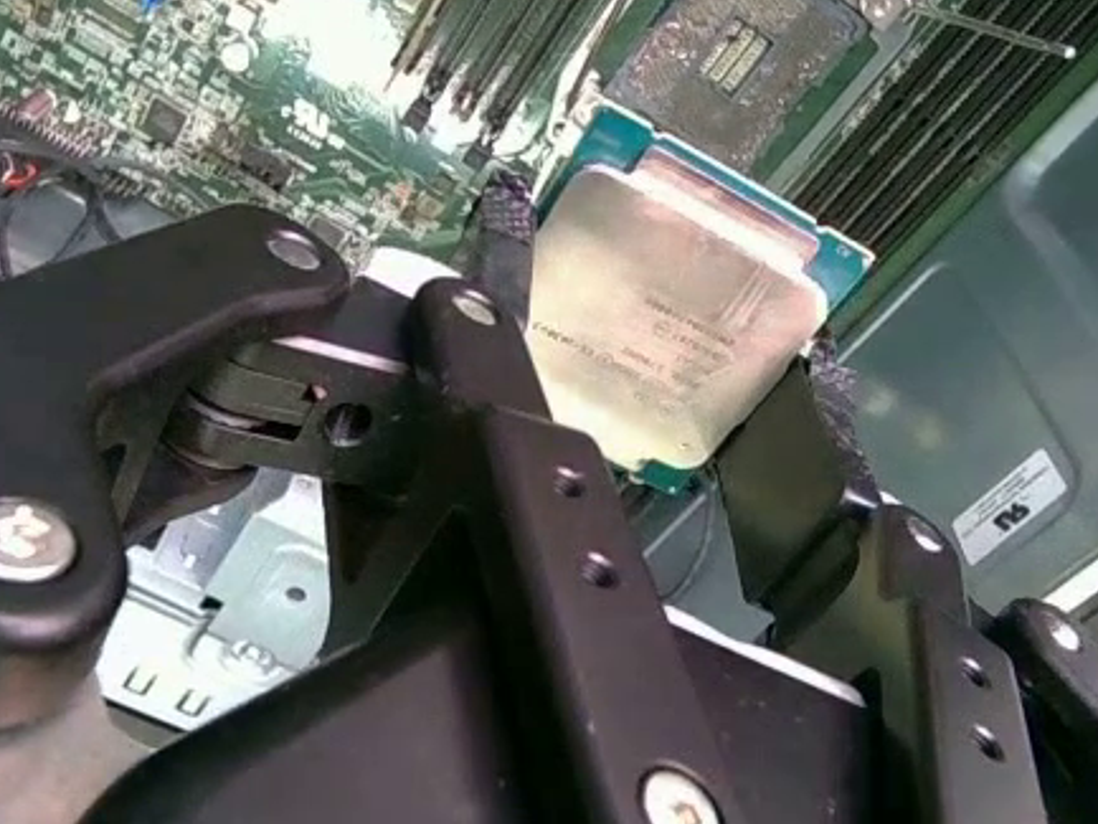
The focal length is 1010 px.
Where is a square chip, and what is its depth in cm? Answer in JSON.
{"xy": [678, 290], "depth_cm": 14.1}
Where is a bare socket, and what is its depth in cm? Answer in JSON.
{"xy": [739, 34], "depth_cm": 28.4}
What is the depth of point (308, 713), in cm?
6.4
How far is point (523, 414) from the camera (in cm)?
9.3
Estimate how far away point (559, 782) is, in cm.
6.3
